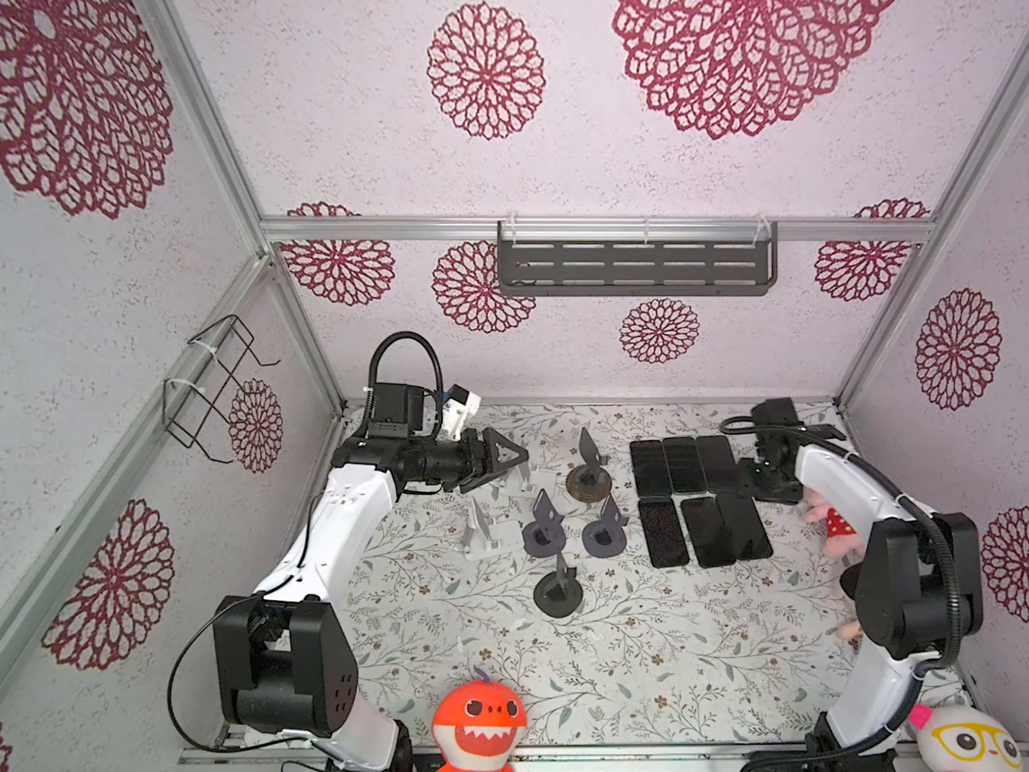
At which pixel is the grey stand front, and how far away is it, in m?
(551, 597), 0.923 m
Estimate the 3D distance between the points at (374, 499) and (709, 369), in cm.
88.2
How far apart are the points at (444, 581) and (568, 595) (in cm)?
23.2
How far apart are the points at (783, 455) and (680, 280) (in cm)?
40.3
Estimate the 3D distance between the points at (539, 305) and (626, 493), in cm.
42.2
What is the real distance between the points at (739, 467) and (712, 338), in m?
0.392
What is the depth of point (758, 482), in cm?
85.9
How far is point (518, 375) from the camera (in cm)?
123.7
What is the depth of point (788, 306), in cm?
110.5
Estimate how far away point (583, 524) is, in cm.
103.3
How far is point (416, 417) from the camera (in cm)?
69.0
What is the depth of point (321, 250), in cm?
99.4
